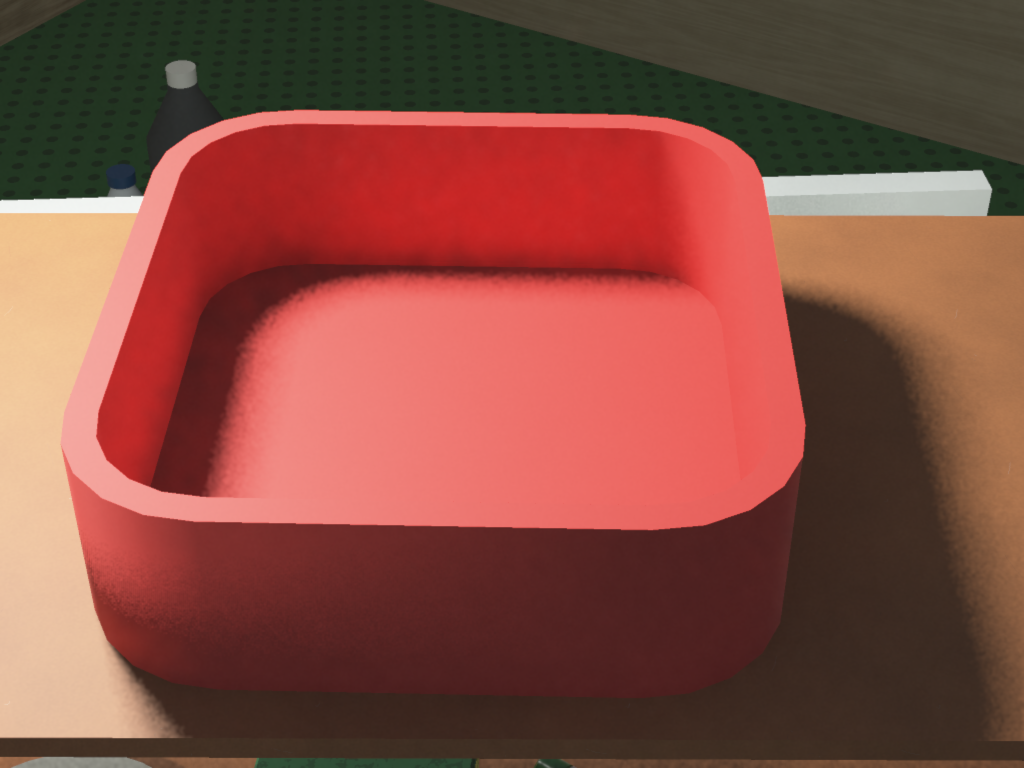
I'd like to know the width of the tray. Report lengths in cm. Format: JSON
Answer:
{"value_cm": 15.4}
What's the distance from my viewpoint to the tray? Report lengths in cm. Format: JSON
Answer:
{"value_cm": 44.0}
